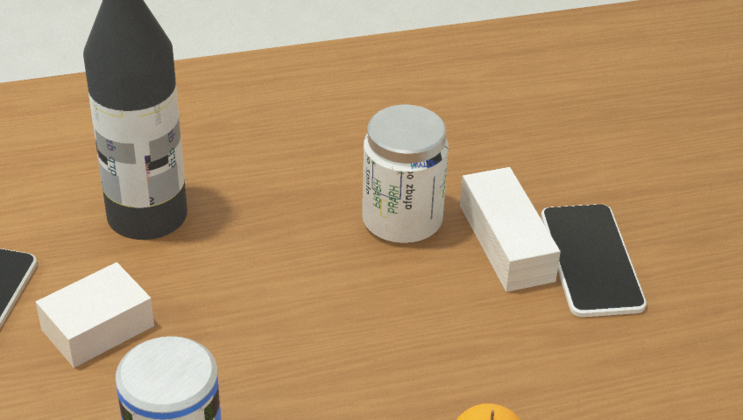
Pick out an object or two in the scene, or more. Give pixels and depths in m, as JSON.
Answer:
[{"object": "block", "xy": [95, 314], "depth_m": 1.130}]

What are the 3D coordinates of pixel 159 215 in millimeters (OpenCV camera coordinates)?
(-195, 5, 1237)

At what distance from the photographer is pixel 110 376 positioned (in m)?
1.125

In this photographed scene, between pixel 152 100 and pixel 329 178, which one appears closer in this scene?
pixel 152 100

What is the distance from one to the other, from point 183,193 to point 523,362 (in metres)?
0.353

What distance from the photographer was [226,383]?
1122 mm

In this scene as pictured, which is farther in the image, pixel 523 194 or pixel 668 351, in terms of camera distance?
pixel 523 194

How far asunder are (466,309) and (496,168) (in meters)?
0.200

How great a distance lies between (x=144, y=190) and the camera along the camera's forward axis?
121.2 cm

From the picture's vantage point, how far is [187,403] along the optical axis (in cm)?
96.6

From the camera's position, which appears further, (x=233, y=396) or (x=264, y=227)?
(x=264, y=227)

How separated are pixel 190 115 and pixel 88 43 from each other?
263mm

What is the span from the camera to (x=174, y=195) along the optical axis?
1.237 meters

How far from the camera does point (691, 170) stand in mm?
1345

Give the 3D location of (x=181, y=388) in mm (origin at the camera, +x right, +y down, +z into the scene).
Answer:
(-137, 129, 973)

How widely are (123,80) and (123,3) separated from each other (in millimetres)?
65

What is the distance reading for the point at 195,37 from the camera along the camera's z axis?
2605 millimetres

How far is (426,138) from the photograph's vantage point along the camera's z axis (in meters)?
1.194
